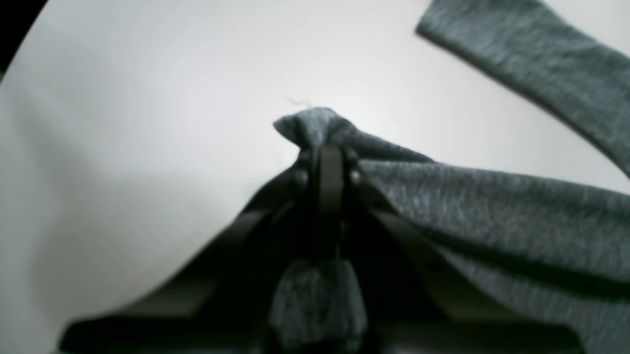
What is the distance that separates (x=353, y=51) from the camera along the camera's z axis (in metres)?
0.212

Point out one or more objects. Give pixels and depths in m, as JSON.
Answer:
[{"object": "t-shirt", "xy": [517, 221], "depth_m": 0.149}]

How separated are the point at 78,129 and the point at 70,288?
10.1 centimetres

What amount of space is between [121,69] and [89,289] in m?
0.150

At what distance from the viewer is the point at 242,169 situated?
177 mm

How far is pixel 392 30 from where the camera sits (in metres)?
0.221

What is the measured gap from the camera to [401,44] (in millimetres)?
217

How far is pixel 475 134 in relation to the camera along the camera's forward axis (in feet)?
0.639

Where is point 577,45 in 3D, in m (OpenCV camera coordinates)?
(0.196, -0.102, 0.199)

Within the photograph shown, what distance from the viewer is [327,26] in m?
0.220

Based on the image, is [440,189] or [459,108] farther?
[459,108]

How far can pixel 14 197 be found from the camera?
0.161 meters

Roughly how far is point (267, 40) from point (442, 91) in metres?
0.143

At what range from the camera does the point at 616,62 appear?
0.631ft

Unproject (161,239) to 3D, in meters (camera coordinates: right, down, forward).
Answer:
(-0.096, 0.036, 0.161)

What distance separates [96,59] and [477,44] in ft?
0.957
